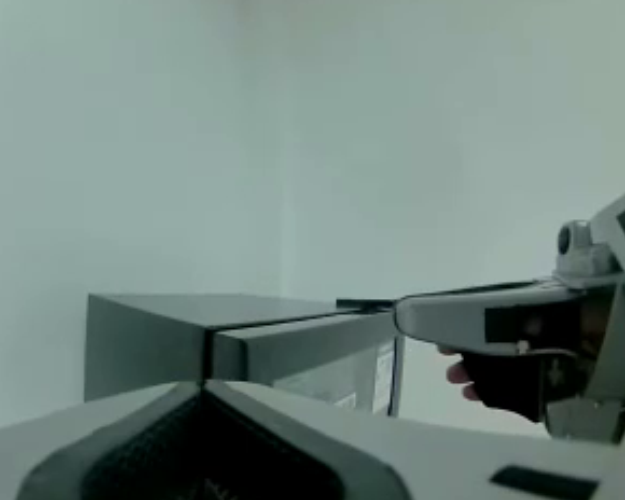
1. Based on this photo, what's the distance between the fridge at (244, 345) and point (490, 162), in centimeters? Round it.
86 cm
2. Depth estimate for point (408, 70), please. Use centimeters. Round it.
94 cm
3. Judging from the image, how far is point (466, 117) from point (408, 70), in centimeters? Round it.
22 cm
4. From where this photo was taken, how far away is the fridge at (244, 345), in centimeters? Round it.
26 cm
5. From the camera, how far is point (283, 173), in centimeters? Round it.
101 cm
6. What's the as-the-crow-flies distance from point (350, 151) to point (283, 173), in centimeters? Round it.
21 cm
7. For the log: distance between point (126, 238) and point (315, 11), in centimeters? Round it.
105 cm
